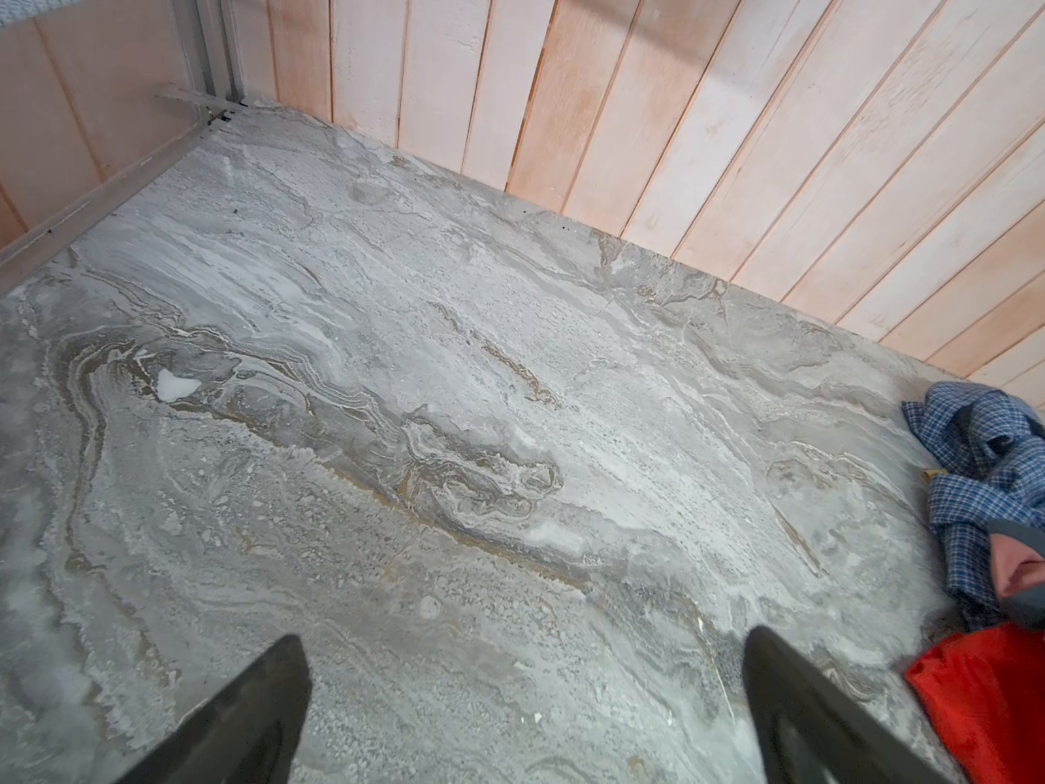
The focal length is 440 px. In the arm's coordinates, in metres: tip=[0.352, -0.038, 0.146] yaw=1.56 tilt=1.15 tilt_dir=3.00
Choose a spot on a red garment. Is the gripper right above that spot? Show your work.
Red garment: pixel (1000, 690)
Spot straight below the gripper: (435, 716)
Error right in the image ≈ 0.340 m
Error up in the image ≈ 0.016 m
Image right, in the arm's axes = (cos(yaw), sin(yaw)) = (cos(1.56), sin(1.56)) = (0.011, 1.000)
Image up, in the arm's axes = (-sin(yaw), cos(yaw)) = (-1.000, 0.011)
Move = error right × image right + error up × image up = 0.340 × (0.011, 1.000) + 0.016 × (-1.000, 0.011) = (-0.012, 0.340) m
New position = tip + move = (0.352, -0.038) + (-0.012, 0.340) = (0.340, 0.302) m
Length of the move = √((-0.012)² + 0.340²) = 0.340 m
Lined up (within 0.02 m)? 0.340 ≥ 0.02, so no
